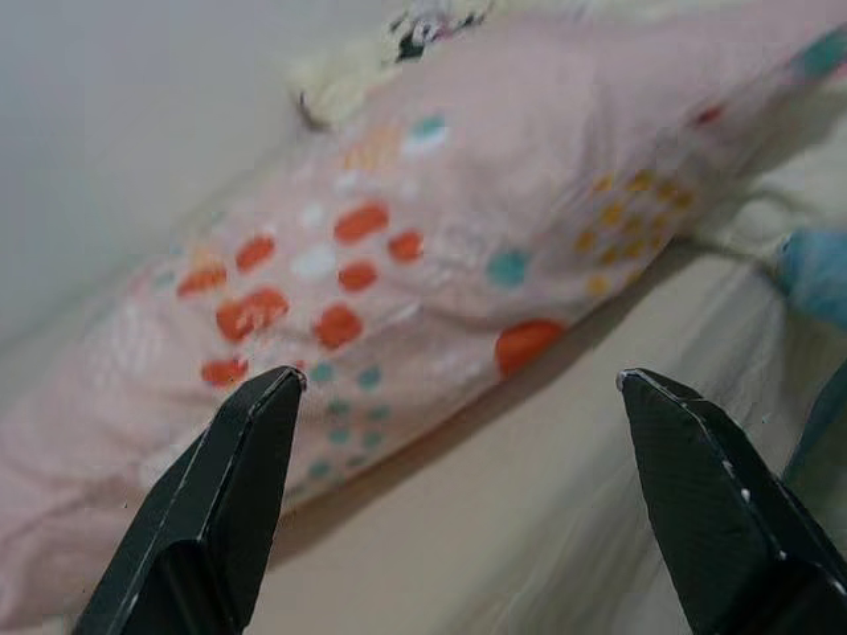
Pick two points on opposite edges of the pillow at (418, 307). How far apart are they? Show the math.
Real span ≈ 22.2 cm
Opposite edges: (307, 160), (482, 392)
Span in the image = √((482 - 307)² + (392 - 160)²) = 291 px
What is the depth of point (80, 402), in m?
0.339
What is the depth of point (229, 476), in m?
0.073
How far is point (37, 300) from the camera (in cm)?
88.2
